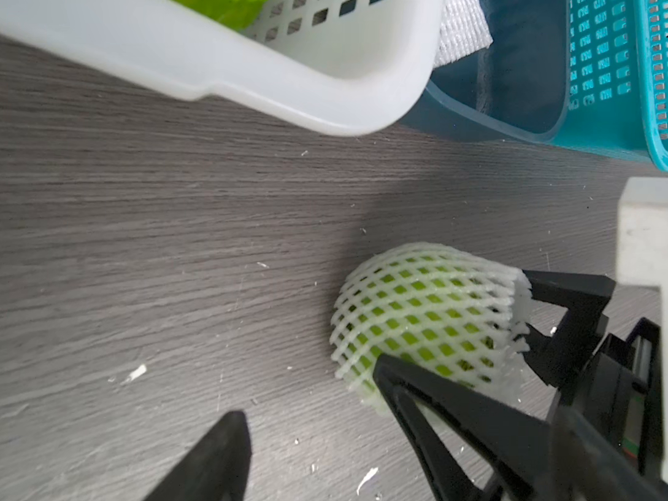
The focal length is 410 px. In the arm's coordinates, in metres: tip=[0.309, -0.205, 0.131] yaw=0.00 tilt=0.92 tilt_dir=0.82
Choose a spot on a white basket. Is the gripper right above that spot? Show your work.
White basket: at (150, 37)
Where the gripper would land: (217, 357)
Offset right in the picture: about -0.054 m
Offset up in the picture: about 0.075 m
Picture right, in the arm's axes = (cos(yaw), sin(yaw)) = (cos(0.00), sin(0.00)) = (1.000, 0.000)
Picture up, in the arm's axes = (-sin(yaw), cos(yaw)) = (0.000, 1.000)
Move = offset right * picture right + offset up * picture up = -0.054 * (1.000, 0.000) + 0.075 * (0.000, 1.000) = (-0.054, 0.075) m
New position = tip + move = (0.309, -0.205) + (-0.054, 0.075) = (0.255, -0.130) m
Distance to move = sqrt((-0.054)^2 + 0.075^2) = 0.092 m
Lined up (within 0.02 m)? 0.092 >= 0.02, so no
